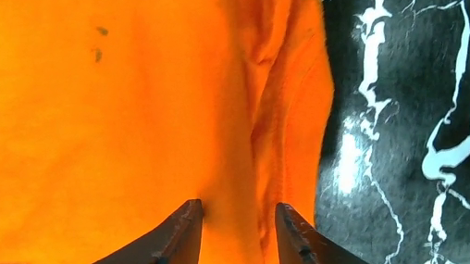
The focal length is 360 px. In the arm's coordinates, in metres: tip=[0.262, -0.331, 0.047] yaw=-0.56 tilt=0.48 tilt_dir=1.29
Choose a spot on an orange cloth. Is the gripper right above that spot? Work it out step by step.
Orange cloth: at (129, 80)
Going straight down, the gripper lands at: (239, 210)
Error right in the picture ≈ -0.045 m
Error up in the picture ≈ 0.052 m
Picture right, in the arm's axes = (cos(yaw), sin(yaw)) = (cos(-0.56), sin(-0.56)) = (0.847, -0.531)
Picture up, in the arm's axes = (-sin(yaw), cos(yaw)) = (0.531, 0.847)
Move = error right × picture right + error up × picture up = -0.045 × (0.847, -0.531) + 0.052 × (0.531, 0.847) = (-0.011, 0.068) m
Goal = tip + move = (0.262, -0.331) + (-0.011, 0.068) = (0.251, -0.263) m
Length of the move = √((-0.011)² + 0.068²) = 0.069 m
Lined up (within 0.02 m)? 0.069 ≥ 0.02, so no
